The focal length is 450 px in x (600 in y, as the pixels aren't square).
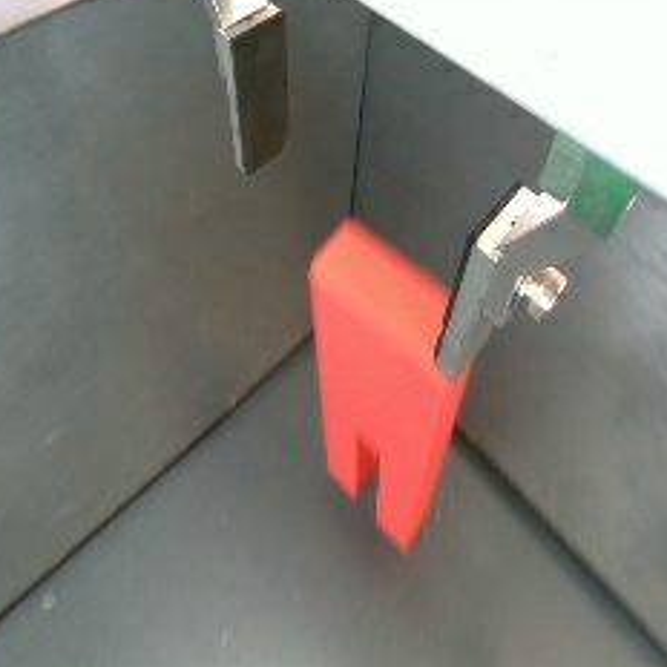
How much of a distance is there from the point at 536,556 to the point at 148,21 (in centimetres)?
34.2

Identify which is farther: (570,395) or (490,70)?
(570,395)

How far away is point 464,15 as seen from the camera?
76mm

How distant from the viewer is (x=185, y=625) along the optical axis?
0.255 meters

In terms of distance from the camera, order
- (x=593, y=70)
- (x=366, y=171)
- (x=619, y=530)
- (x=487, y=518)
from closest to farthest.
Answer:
1. (x=593, y=70)
2. (x=619, y=530)
3. (x=487, y=518)
4. (x=366, y=171)

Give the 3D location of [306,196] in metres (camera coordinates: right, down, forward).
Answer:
(-0.020, -0.076, 0.334)

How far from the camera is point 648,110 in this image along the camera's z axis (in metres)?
0.065

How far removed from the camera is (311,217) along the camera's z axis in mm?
337

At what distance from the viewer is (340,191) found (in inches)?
13.70

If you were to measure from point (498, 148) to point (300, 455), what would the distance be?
0.661 ft

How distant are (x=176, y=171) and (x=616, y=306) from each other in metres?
0.272

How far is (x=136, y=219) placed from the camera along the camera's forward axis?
27.6cm

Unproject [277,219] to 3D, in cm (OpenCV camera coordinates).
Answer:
(-4.0, -6.1, 32.3)

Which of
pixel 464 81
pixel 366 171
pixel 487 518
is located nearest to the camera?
pixel 487 518

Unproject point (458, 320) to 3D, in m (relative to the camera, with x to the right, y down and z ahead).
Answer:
(0.033, -0.003, 0.119)

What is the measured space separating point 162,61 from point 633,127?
28.3 cm

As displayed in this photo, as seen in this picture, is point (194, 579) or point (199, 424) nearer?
point (194, 579)

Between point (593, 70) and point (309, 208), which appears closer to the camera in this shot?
point (593, 70)

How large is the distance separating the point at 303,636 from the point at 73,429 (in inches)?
6.41

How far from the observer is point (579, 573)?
0.883 ft

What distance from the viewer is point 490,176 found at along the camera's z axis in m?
0.299

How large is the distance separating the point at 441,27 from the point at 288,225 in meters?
0.254

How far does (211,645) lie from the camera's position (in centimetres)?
25.0
